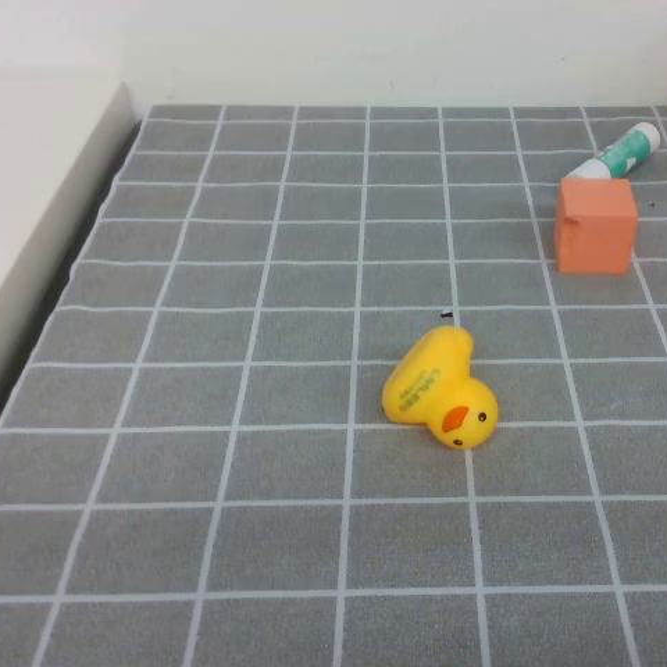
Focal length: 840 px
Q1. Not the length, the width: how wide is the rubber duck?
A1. about 41 mm

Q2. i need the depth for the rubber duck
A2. about 310 mm

